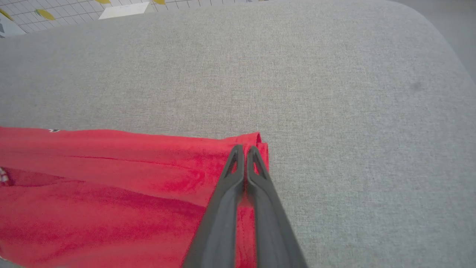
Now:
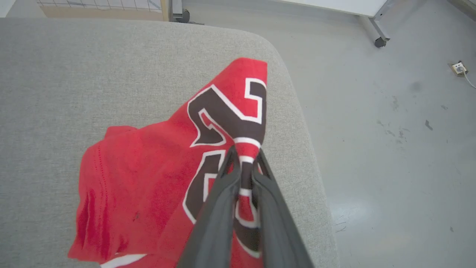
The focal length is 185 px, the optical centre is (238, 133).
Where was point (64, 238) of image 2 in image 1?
hidden
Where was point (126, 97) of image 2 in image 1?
[263, 70]
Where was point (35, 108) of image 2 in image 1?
[178, 81]
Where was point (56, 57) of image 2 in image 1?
[192, 36]
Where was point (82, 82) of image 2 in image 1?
[218, 57]
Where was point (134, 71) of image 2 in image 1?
[267, 44]
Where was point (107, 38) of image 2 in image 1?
[235, 16]
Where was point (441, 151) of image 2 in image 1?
out of view
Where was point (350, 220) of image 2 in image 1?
out of view
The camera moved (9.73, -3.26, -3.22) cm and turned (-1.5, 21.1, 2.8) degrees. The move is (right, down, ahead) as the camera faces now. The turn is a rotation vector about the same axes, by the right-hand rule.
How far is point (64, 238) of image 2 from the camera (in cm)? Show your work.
Match in image 1: hidden, so can't triangulate
Depth by eye: about 17.4 cm
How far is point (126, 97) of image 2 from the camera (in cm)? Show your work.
Match in image 1: (263, 70)
Lens distortion: small
With the camera's turn undone = (263, 70) rotated by (1.5, -21.1, -2.8) degrees = (190, 64)
Shift in x = 190 - 126 = 64 px
Pixels from centre = 190 - 238 = -48 px
Depth = (focal length * move right - pixels from centre * move ahead) / shift = (185 * 9.73 - (-48) * (-3.22)) / 64 = (1800.05 - 154.56) / 64 = 1645.49 / 64 = 25.7 cm
